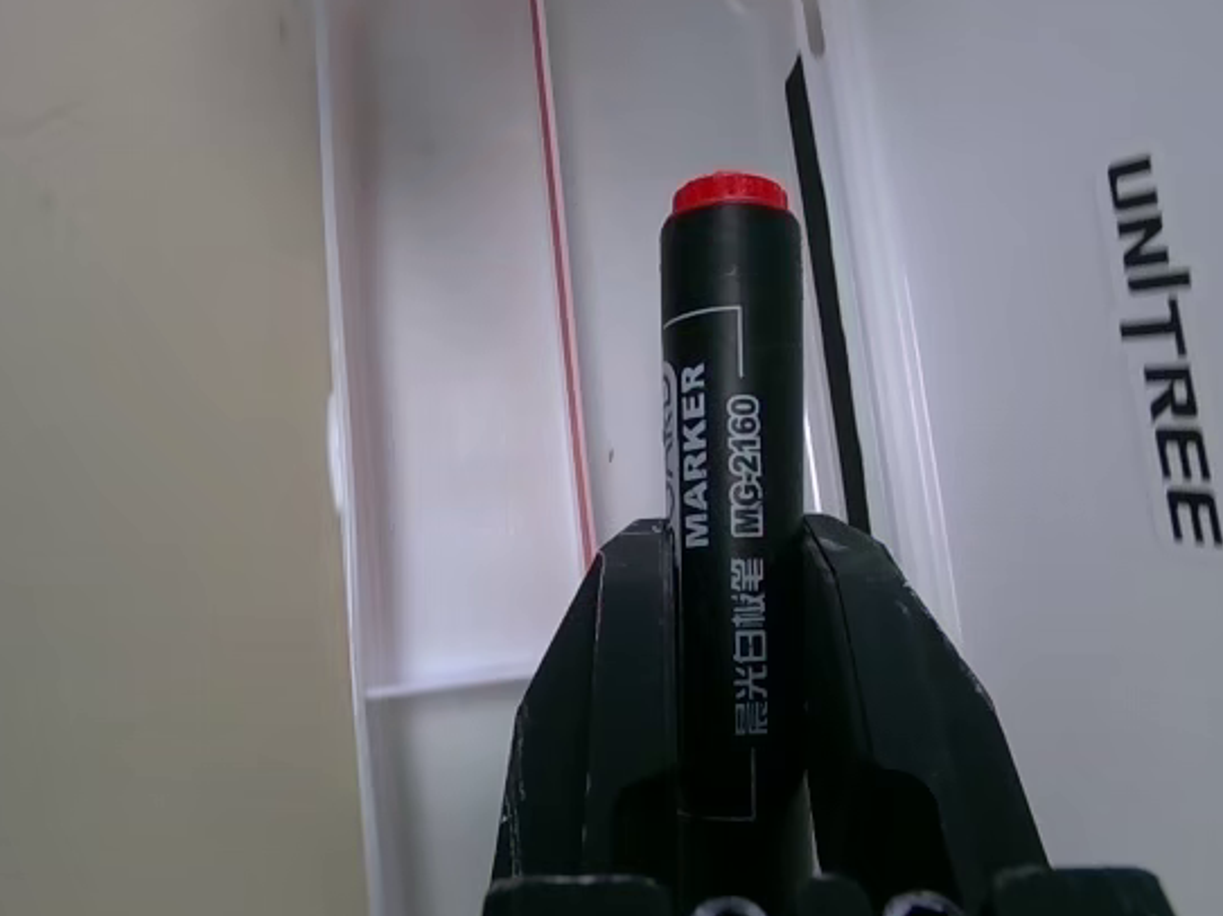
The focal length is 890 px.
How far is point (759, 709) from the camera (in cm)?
10.5
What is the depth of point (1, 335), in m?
0.134
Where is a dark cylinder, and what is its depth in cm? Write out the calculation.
Location: (729, 233)
Opposite edges: (673, 547), (797, 545)
Apparent size = √((797 − 673)² + (547 − 545)²) = 124 px
Real size ≈ 1.5 cm
Depth = focal length × real size ÷ apparent size = 890 × 1.5 ÷ 124 = 10.8 cm
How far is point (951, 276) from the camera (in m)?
0.127
